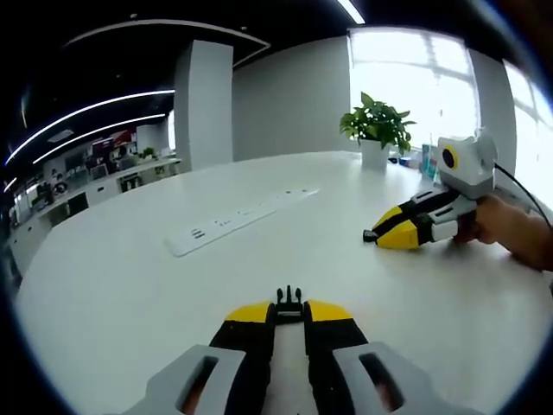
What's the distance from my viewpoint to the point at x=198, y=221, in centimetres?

26.0 cm

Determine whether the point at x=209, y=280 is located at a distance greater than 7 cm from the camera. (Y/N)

Y

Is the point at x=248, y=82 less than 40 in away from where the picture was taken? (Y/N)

N

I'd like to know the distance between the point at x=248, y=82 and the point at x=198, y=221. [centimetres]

356.5 cm

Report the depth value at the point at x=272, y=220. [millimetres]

263 mm

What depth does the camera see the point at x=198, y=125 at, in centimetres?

200.5 cm

